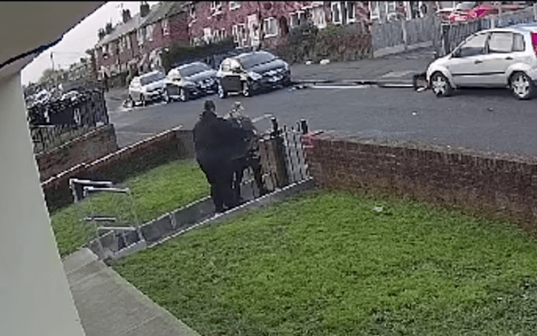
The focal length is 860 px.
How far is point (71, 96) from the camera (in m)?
16.984
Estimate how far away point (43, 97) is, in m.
14.602
